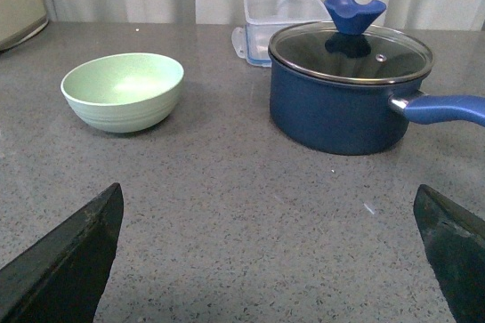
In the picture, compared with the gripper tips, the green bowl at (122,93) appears higher.
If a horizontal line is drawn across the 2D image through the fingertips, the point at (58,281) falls below it.
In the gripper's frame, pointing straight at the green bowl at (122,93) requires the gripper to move down.
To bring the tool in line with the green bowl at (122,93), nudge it left.
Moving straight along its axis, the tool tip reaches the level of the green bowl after 328 mm.
